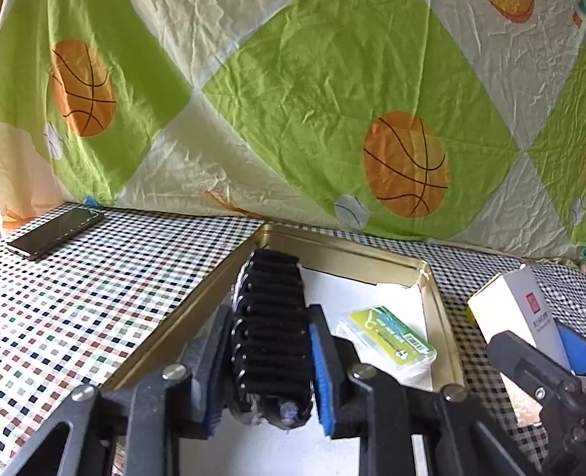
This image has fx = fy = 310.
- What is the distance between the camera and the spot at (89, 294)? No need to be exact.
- 25 cm
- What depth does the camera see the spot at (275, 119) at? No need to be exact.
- 39 cm
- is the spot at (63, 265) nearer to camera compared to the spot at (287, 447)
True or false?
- false
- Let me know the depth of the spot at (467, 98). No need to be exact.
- 38 cm
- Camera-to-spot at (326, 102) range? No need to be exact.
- 38 cm
